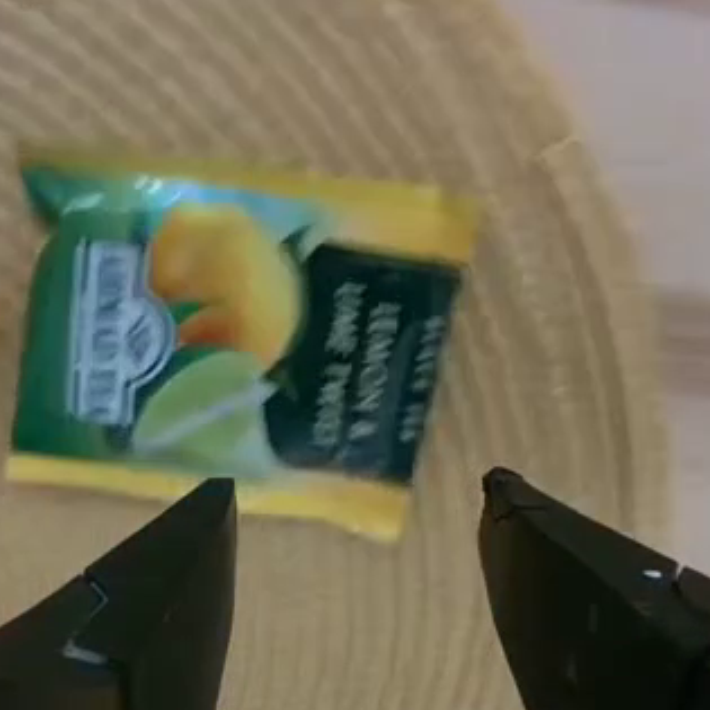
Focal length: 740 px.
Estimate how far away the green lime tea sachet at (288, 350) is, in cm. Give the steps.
Real size ≈ 7.4 cm
Edge pixels: (27, 322), (437, 367)
Size in the image = √((437 - 27)² + (367 - 322)²) = 412 px
Distance = focal length × real size / size in the image = 740 × 7.4 / 412 = 13.3 cm
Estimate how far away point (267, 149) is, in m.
0.124
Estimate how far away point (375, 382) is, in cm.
13.4
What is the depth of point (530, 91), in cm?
12.1
